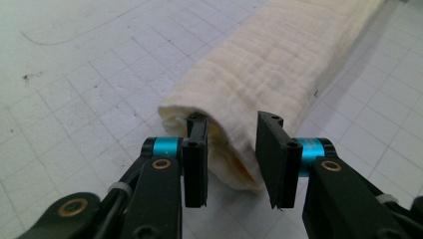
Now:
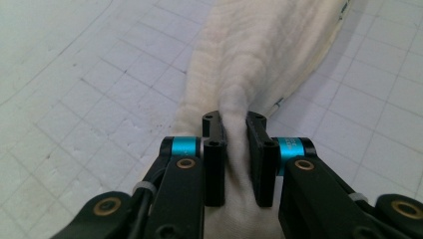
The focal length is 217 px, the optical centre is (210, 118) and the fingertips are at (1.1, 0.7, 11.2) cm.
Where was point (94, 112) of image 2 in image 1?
[138, 63]
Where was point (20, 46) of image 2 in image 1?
[86, 4]
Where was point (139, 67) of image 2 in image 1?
[181, 40]
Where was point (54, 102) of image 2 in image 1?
[107, 49]
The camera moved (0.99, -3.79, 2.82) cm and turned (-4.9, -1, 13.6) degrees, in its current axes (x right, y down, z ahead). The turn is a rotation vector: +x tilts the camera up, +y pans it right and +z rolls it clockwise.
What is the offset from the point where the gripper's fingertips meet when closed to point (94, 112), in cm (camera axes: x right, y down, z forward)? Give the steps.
Same point in image 1: (138, 63)
Lens distortion: small
With the camera's turn undone = (138, 63) rotated by (4.9, 1, -13.6) degrees = (127, 62)
Shift in y = 62 - 112 = -50 px
Pixels from centre = 62 - 118 = -56 px
Depth = (focal length * move down - pixels from centre * move ahead) / shift = (217 * (-3.79) - (-56) * 2.82) / (-50) = (-822.43 - (-157.92)) / (-50) = -664.51 / (-50) = 13.3 cm
Right of the camera = (x - centre x) * depth / focal length = (94 - 210) * 13.3 / 217 = -7.1 cm
Down from the camera = (y - centre y) * depth / focal length = (112 - 118) * 13.3 / 217 = -0.4 cm
From the fingertips = (right, down, depth) - fingertips = (-7.1, -0.4, 13.3) - (1.1, 0.7, 11.2) = (-8.2, -1.1, 2.1) cm
Between the fingers? no
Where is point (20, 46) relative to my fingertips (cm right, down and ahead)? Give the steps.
Same point in image 1: (86, 4)
Lens distortion: small
With the camera's turn undone = (86, 4) rotated by (4.9, 1, -13.6) degrees = (59, 15)
Shift in x = 59 - 20 = 39 px
Pixels from centre = 59 - 210 = -151 px
Depth = (focal length * move right - pixels from centre * move ahead) / shift = (217 * 0.99 - (-151) * 2.82) / 39 = (214.83 - (-425.82)) / 39 = 640.65 / 39 = 16.4 cm
Right of the camera ≈ -14.5 cm
Down from the camera ≈ -5.5 cm
From the fingertips = (right, down, depth) - fingertips = (-14.5, -5.5, 16.4) - (1.1, 0.7, 11.2) = (-15.6, -6.2, 5.2) cm
Between the fingers? no
